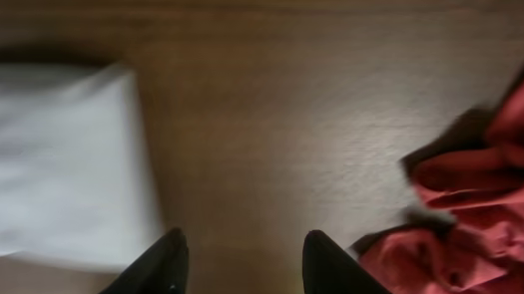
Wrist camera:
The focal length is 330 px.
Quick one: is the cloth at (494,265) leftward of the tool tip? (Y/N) N
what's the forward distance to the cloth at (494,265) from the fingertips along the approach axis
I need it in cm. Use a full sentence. The axial distance from the jaws to the cloth at (494,265) is 10.3 cm.
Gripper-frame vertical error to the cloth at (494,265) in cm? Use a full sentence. According to the wrist camera, the cloth at (494,265) sits relative to the claw's center line at 12.2 cm down.
